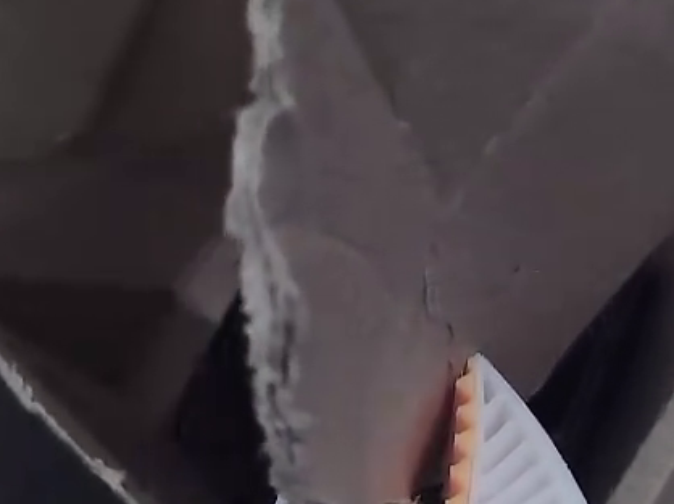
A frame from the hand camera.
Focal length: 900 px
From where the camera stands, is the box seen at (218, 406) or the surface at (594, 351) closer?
The surface at (594, 351).
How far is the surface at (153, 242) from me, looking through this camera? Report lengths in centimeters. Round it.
26 centimeters.
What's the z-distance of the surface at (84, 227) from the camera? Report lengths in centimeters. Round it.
24 centimeters.
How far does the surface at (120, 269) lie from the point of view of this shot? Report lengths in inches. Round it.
10 inches.
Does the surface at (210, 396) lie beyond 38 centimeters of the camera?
No.
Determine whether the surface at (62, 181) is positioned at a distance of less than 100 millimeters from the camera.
No.
